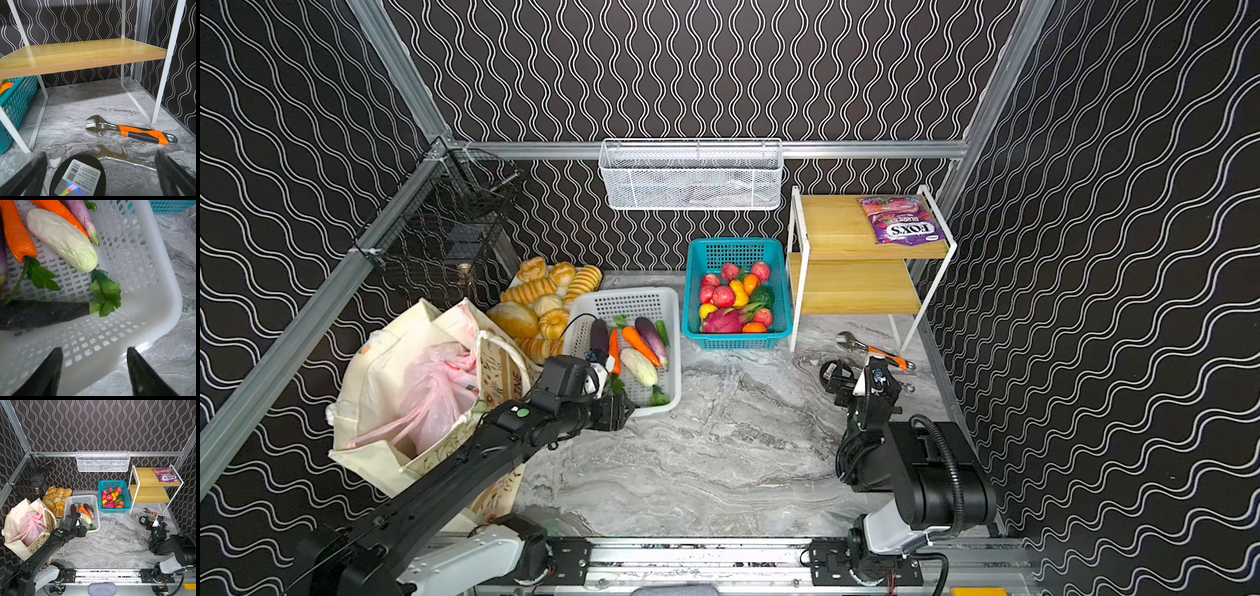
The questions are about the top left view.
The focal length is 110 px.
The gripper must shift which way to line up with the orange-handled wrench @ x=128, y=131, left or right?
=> right
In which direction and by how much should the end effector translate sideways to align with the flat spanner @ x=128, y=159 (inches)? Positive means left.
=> -2.1
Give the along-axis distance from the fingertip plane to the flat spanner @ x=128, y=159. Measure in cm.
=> 7.0
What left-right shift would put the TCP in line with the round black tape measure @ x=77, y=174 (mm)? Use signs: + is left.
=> +36
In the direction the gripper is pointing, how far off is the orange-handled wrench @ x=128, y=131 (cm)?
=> 11.9
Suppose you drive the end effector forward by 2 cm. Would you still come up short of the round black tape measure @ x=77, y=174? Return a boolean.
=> True
